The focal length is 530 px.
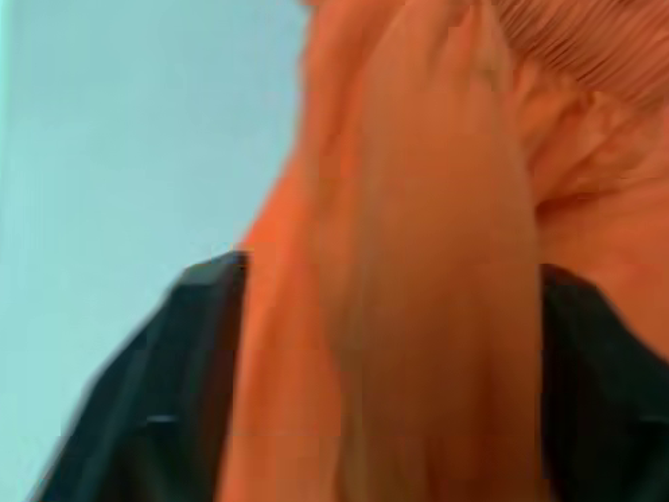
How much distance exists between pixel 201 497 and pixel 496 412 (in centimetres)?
4.2

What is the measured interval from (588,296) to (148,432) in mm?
62

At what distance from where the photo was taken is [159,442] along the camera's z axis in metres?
0.064

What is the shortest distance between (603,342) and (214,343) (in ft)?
0.174

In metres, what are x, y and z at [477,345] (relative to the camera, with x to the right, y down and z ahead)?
(0.020, 0.013, 0.075)

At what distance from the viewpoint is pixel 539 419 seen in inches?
2.93

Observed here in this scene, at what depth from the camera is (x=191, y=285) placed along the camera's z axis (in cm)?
8.2

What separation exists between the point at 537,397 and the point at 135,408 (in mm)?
54

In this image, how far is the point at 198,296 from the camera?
7.9cm

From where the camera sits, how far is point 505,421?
7.4 centimetres

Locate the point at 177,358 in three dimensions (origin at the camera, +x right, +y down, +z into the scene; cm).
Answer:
(-2.1, 1.4, 7.0)

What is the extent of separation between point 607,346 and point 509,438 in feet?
0.060

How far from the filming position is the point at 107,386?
0.068 meters

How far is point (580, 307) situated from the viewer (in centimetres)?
7.4

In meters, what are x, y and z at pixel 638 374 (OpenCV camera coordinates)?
(0.040, 0.016, 0.071)

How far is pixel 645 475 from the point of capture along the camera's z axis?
6.8 centimetres

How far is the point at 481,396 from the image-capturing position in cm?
7.5
